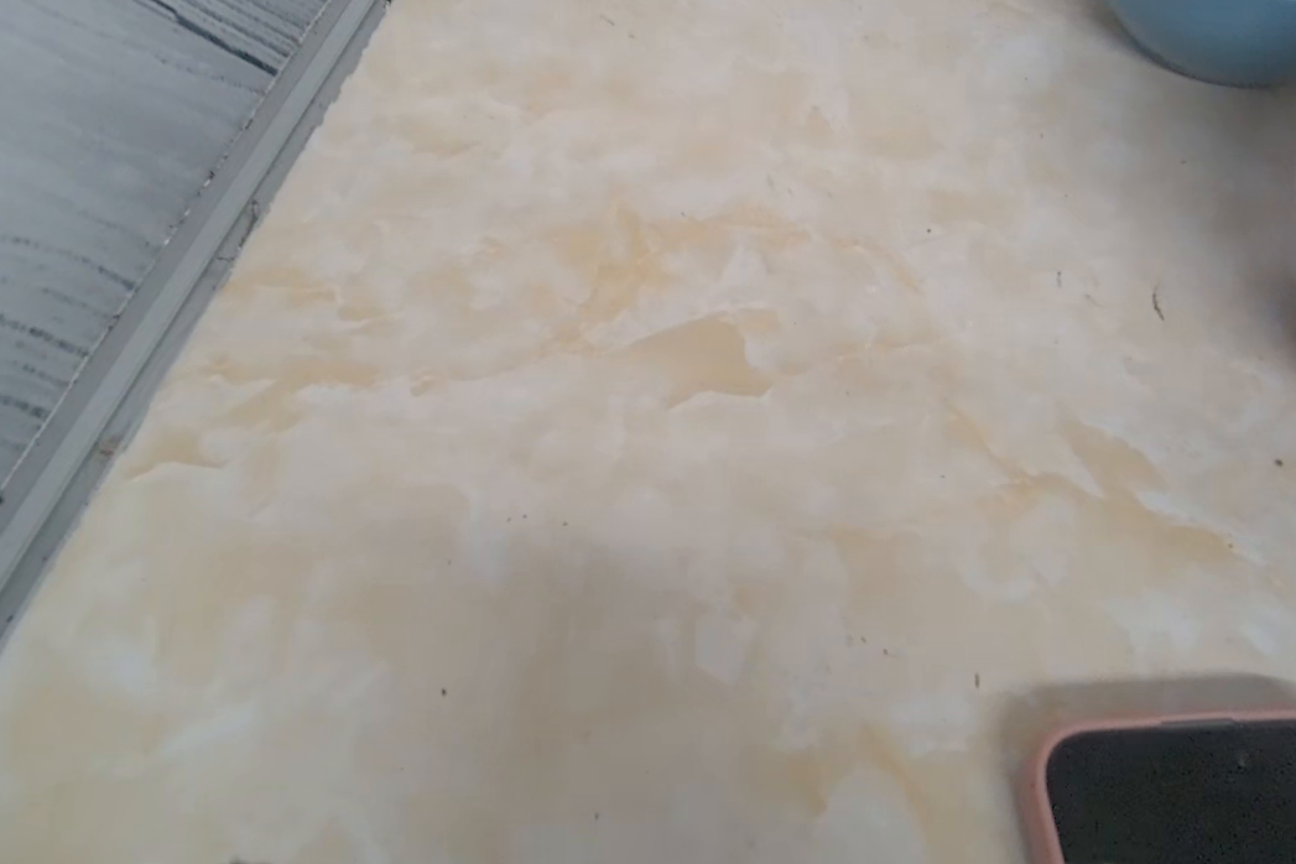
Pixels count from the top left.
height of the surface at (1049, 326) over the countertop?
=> It's 0.0 centimeters up.
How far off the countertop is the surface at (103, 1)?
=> Its height is 1.7 centimeters.
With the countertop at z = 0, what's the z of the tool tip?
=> The tips are 8.4 centimeters up.
